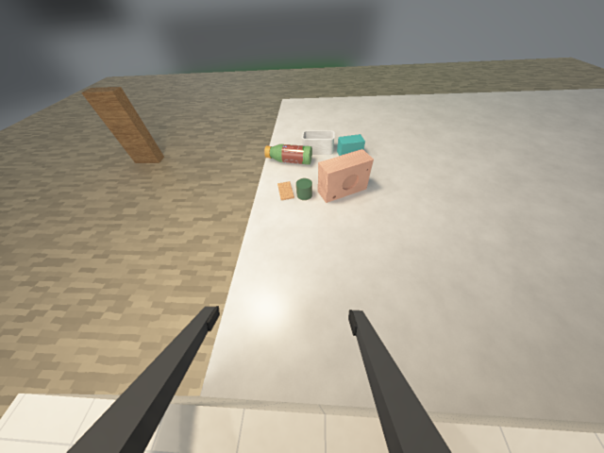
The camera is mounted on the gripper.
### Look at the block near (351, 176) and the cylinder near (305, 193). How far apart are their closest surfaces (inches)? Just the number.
0.5

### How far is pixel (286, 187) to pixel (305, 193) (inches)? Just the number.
2.3

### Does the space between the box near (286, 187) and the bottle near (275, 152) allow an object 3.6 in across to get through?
No

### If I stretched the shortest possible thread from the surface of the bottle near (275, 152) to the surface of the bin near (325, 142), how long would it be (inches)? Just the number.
0.6

